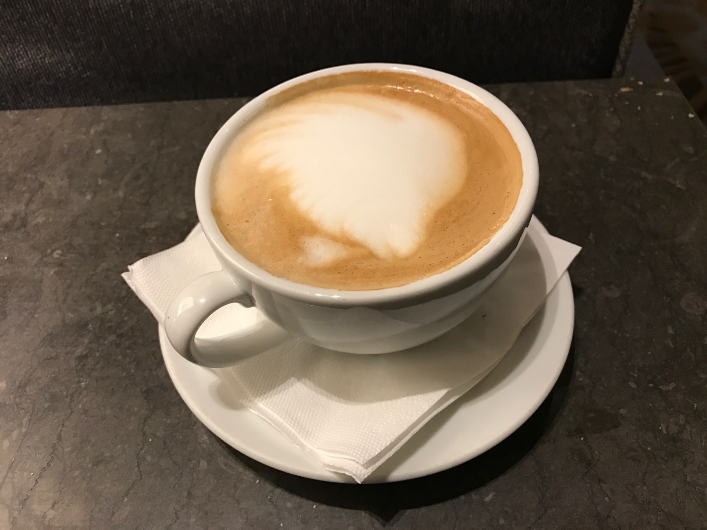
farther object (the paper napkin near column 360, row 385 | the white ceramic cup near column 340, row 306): the paper napkin
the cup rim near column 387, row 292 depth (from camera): 234 mm
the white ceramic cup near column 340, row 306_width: 129 mm
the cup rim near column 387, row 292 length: 114 mm
